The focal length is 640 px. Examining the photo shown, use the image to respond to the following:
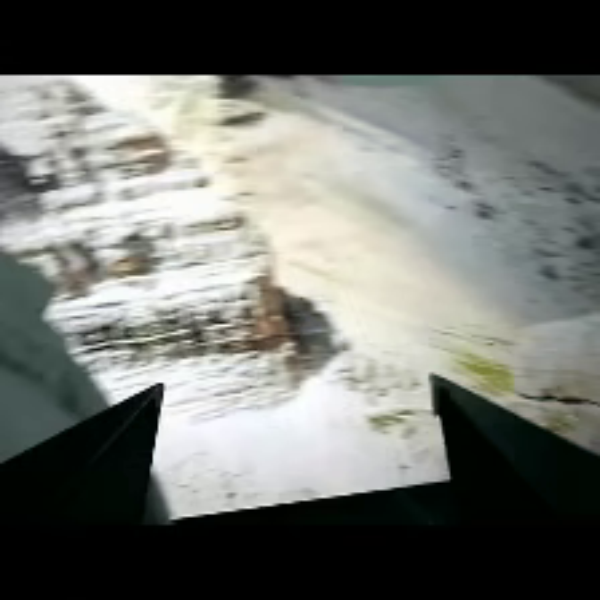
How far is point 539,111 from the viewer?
0.364 meters

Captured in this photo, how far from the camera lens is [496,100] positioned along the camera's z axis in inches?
14.15

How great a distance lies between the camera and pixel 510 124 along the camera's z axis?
0.360 metres

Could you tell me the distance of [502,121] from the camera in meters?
0.359

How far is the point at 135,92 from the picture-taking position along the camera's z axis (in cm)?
32.6

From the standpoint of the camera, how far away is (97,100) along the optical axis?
0.323 meters
